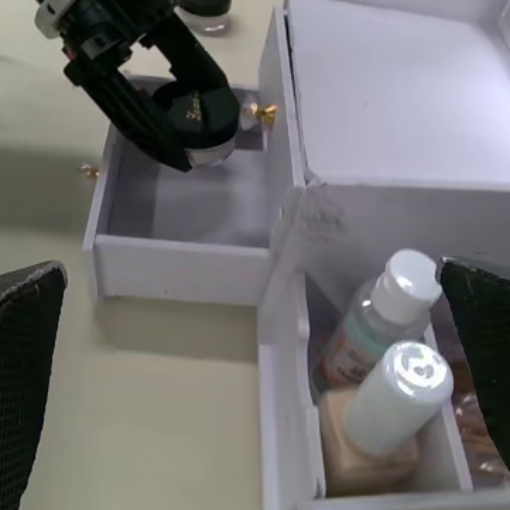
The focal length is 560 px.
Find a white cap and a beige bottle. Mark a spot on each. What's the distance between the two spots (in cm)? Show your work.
White cap: pixel (407, 288), depth ≈ 20.8 cm
Beige bottle: pixel (372, 421), depth ≈ 19.5 cm
Gap across the image ≈ 4.9 cm
Depth gap = 20.8 − 19.5 = 1.3 cm
Distance = √(gap across the image² + depth gap²) = √(4.9² + 1.3²) = 5.1 cm
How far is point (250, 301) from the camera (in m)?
0.311
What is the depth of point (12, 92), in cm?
41.8
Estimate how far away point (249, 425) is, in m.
0.269
